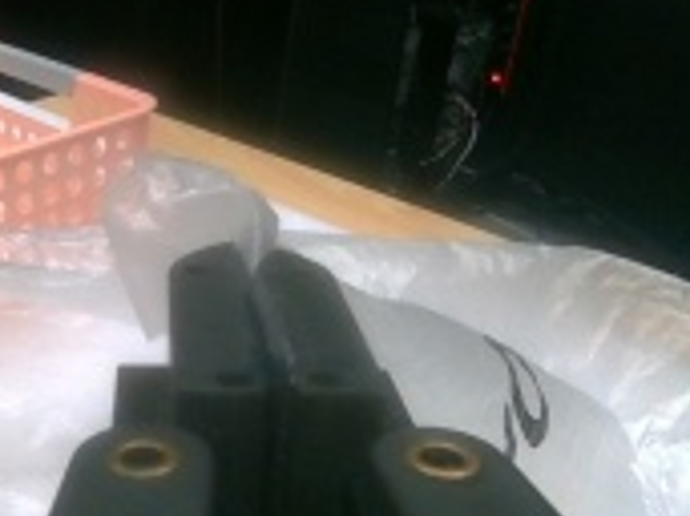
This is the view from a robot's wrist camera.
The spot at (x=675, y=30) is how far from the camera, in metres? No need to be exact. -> ~1.79 m
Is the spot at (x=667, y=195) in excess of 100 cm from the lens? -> Yes
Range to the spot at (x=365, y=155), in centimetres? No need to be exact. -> ~190 cm
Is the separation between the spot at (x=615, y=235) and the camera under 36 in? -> No
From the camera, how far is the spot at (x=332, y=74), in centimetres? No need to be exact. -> ~176 cm
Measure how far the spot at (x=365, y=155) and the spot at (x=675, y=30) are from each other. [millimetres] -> ~609 mm
